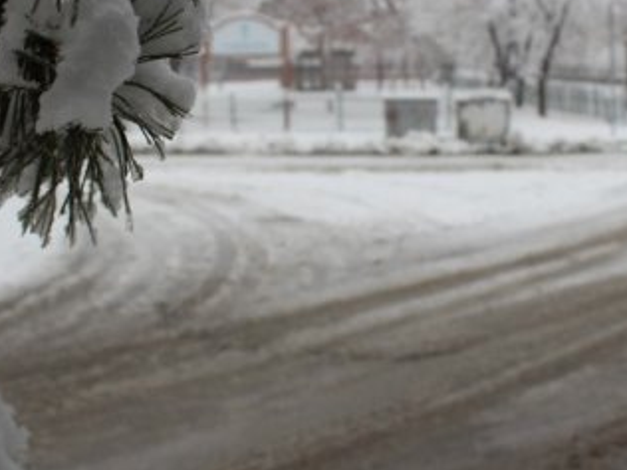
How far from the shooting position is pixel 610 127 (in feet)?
95.7

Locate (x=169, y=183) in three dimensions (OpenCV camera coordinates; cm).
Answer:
(-272, -99, 1979)

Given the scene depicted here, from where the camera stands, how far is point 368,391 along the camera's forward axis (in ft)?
26.2

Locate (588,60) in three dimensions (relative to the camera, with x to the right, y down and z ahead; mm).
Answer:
(12542, -7960, 46971)

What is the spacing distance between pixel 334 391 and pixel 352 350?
1.10 m

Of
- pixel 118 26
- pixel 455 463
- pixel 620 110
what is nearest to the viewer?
pixel 118 26

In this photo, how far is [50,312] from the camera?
413 inches

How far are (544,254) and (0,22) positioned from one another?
12.0 m

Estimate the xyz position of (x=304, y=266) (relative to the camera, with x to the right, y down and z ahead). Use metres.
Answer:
(-0.10, 0.37, 12.45)

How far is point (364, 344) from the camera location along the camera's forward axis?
9.24 m

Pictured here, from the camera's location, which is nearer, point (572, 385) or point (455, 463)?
point (455, 463)

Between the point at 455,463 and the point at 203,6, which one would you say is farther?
the point at 455,463

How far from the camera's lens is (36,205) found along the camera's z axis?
4.46 feet

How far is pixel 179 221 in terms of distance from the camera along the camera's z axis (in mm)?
15570

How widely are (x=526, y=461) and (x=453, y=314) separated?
3.48 m

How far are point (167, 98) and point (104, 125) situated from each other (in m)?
0.27

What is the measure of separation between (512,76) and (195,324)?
93.4ft

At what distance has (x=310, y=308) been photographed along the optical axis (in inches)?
415

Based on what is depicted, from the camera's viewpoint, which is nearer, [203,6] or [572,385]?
[203,6]

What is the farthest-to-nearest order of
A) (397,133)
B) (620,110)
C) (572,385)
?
(620,110)
(397,133)
(572,385)

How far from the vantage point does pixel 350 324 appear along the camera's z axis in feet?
32.6

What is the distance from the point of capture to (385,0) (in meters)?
49.7

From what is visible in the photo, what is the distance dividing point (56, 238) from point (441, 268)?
19.4 ft
